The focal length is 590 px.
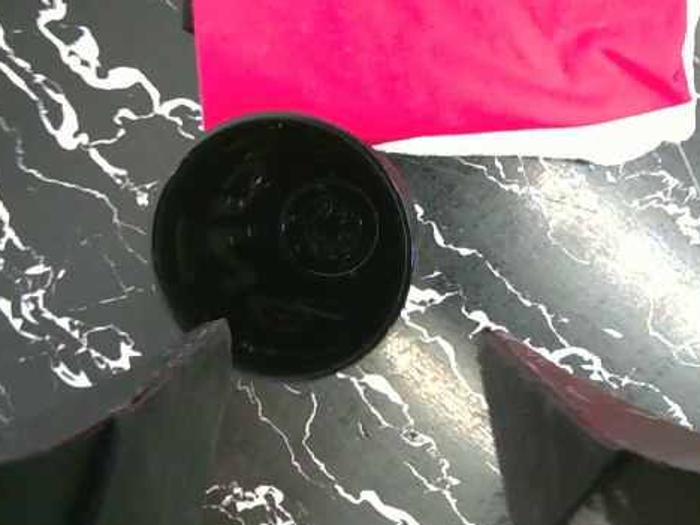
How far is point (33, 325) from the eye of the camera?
1.209 ft

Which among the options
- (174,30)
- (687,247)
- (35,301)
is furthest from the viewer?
(35,301)

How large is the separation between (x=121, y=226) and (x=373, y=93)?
0.181m

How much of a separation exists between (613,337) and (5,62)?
38.8cm

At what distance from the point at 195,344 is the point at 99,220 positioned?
0.859 feet

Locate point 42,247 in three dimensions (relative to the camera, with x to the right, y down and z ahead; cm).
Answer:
(-18.9, -0.9, 36.1)

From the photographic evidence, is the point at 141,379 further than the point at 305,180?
No

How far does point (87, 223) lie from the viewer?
0.355 meters

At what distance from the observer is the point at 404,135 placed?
0.884ft

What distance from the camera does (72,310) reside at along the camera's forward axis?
14.31 inches

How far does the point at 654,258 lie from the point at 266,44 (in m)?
0.230

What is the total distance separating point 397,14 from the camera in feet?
0.838

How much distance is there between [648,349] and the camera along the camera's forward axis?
0.319m

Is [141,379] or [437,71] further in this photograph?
[437,71]

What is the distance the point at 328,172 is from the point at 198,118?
0.353 ft

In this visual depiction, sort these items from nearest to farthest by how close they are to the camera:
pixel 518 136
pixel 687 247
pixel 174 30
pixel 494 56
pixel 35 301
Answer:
1. pixel 494 56
2. pixel 518 136
3. pixel 687 247
4. pixel 174 30
5. pixel 35 301

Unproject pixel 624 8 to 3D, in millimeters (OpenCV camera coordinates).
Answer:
(119, -110, 248)

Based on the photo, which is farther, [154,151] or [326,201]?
[154,151]

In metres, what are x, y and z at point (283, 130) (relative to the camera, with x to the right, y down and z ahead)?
(-0.022, -0.045, 0.199)

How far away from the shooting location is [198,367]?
117 millimetres

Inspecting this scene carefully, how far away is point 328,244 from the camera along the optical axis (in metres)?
0.294

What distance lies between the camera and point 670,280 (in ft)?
1.026

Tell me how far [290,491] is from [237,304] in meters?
0.180
